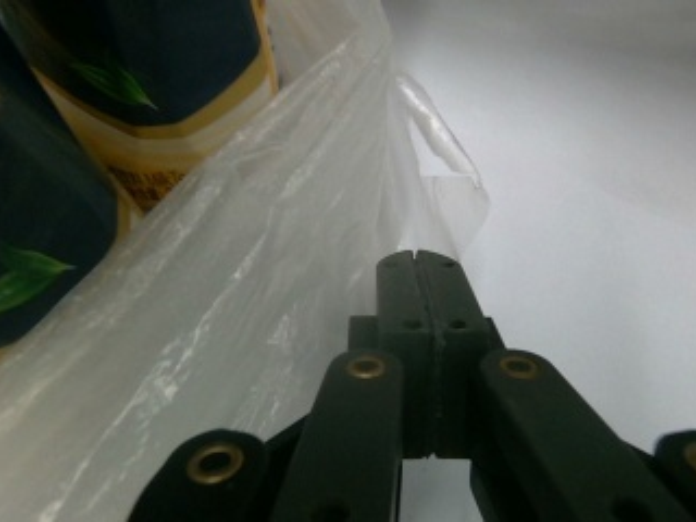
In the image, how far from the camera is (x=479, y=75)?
6.25 inches

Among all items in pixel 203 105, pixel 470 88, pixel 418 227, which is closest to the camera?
pixel 203 105

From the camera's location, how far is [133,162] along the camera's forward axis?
0.10m

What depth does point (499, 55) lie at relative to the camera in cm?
16.5

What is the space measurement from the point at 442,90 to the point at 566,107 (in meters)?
0.04

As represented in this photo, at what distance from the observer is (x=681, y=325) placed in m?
0.12

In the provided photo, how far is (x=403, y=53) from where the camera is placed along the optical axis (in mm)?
162

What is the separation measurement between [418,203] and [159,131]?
6.4 centimetres

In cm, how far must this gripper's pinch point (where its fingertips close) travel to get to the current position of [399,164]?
4.1

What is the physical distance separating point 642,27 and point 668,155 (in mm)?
69

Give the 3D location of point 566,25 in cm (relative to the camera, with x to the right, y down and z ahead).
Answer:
(8.4, -9.1, 17.6)

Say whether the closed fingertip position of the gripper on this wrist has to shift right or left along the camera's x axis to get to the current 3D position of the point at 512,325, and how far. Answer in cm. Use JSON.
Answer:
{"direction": "right", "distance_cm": 2.5}

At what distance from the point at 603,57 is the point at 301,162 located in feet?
0.40

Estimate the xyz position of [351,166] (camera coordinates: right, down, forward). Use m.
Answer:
(0.001, -0.027, 0.134)

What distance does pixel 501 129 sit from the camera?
0.15m

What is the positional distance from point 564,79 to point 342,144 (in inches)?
3.39

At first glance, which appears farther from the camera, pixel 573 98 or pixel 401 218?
pixel 573 98

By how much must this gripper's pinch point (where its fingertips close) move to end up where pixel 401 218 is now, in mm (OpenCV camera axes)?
(0, -19, 14)

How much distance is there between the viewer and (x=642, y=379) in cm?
10.8

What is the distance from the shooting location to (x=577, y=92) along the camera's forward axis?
157mm

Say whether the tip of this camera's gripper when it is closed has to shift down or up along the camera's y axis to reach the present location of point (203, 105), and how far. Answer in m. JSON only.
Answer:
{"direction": "up", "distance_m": 0.040}

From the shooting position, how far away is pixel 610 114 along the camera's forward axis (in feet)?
0.50

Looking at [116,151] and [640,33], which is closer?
[116,151]

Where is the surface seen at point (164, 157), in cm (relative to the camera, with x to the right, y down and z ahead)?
(-4.1, -2.3, 10.6)

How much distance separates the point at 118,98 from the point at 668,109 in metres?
0.17

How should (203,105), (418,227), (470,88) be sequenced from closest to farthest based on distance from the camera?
1. (203,105)
2. (418,227)
3. (470,88)

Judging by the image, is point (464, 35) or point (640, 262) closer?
point (640, 262)
